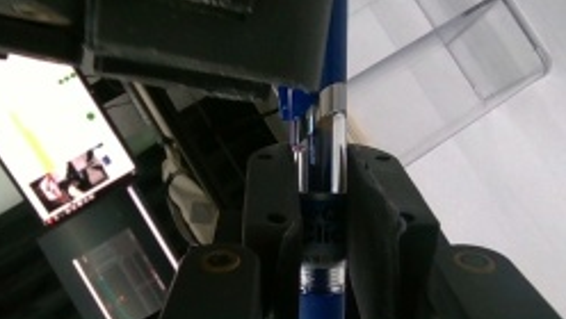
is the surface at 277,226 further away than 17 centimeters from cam no
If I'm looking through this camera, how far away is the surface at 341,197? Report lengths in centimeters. approx. 9.6 centimeters
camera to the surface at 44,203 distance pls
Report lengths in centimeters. approx. 137.8 centimeters
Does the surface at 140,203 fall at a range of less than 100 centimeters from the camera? no
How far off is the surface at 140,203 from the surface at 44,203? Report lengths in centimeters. approx. 26.1 centimeters
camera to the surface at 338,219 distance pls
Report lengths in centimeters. approx. 9.6 centimeters
